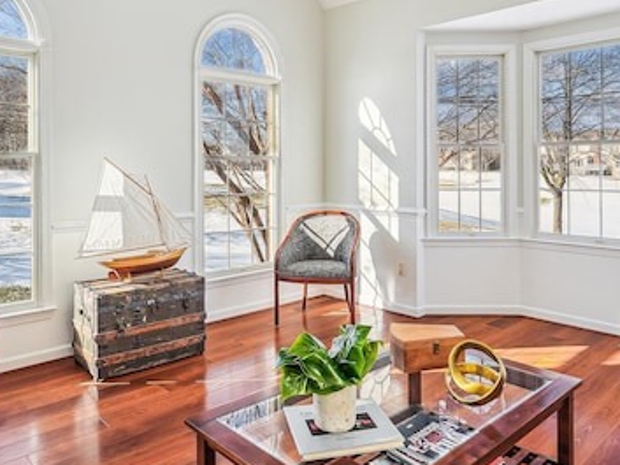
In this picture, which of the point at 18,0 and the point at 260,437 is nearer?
the point at 260,437

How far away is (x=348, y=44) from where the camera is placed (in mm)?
4927

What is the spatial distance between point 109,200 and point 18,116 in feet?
2.61

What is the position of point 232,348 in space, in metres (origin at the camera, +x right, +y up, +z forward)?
(-0.54, -0.80, 3.83)

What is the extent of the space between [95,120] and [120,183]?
0.53 meters

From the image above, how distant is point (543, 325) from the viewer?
14.0ft

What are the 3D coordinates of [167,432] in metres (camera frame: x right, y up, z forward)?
(-0.68, -0.95, 2.65)

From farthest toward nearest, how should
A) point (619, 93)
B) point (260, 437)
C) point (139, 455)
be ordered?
point (619, 93) → point (139, 455) → point (260, 437)

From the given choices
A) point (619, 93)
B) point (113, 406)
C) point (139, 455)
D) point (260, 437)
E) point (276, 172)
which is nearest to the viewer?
point (260, 437)

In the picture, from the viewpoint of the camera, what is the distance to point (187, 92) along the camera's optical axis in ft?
13.5

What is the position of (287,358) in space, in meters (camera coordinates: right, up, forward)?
(-0.07, -0.37, 1.63)

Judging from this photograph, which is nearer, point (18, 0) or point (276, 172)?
point (18, 0)

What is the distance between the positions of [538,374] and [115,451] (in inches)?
72.1

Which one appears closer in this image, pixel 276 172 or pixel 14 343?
pixel 14 343

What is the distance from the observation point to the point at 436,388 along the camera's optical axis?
203 centimetres

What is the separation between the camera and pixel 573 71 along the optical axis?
4.19m

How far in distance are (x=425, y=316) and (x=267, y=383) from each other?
1839mm

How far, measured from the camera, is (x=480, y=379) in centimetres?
196

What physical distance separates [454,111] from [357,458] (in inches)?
142

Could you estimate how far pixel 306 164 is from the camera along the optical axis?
5069mm

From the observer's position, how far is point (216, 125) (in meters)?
4.40

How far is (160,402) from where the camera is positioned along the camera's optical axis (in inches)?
117

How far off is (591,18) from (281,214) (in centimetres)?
291
